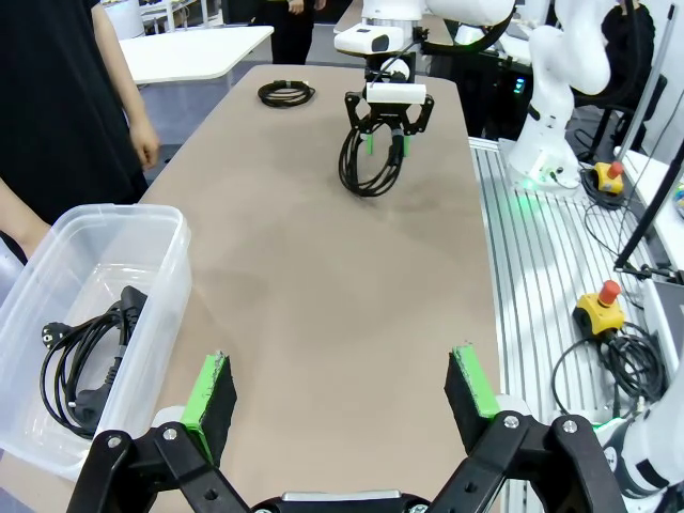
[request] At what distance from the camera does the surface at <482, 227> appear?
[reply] Roughly 0.605 m
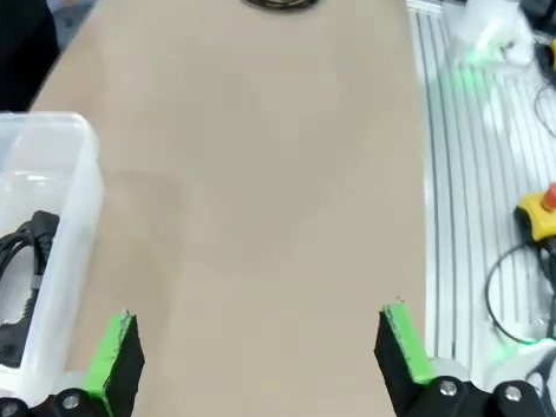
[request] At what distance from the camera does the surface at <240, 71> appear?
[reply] Roughly 0.631 m
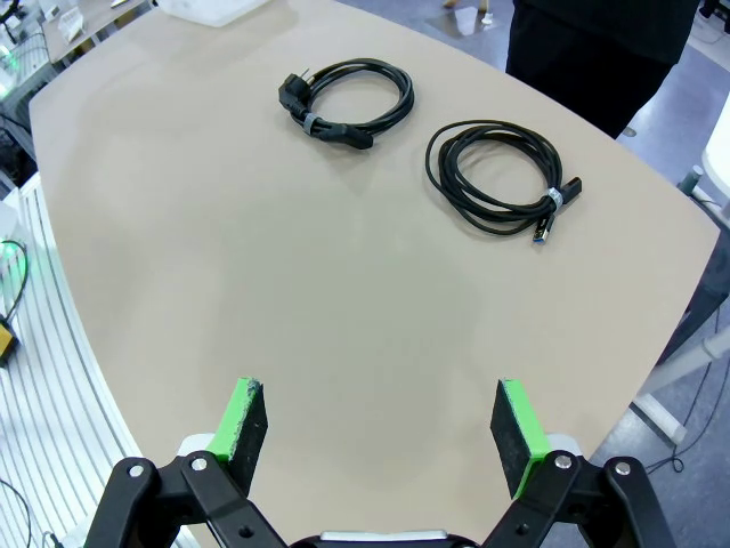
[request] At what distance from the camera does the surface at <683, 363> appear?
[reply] Roughly 0.775 m
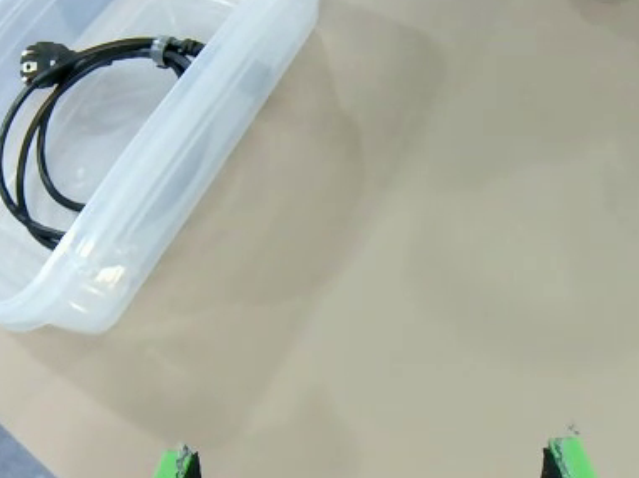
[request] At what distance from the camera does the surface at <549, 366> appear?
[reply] Roughly 0.341 m
